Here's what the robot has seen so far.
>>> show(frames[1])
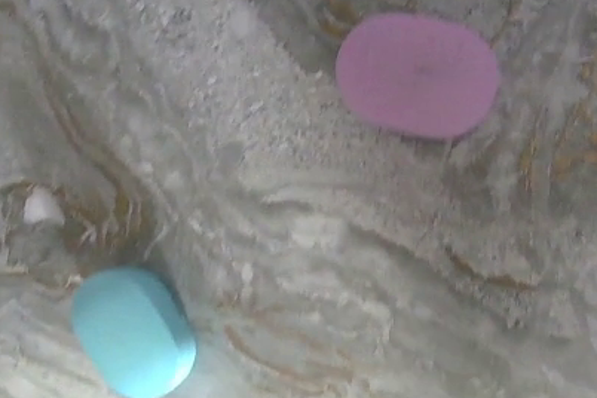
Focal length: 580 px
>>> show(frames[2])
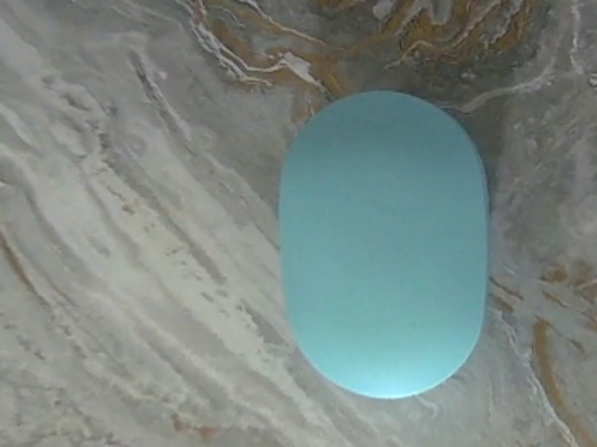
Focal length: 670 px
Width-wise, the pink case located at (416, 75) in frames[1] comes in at 1.6 in.
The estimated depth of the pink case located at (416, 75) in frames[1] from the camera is 8.2 in.
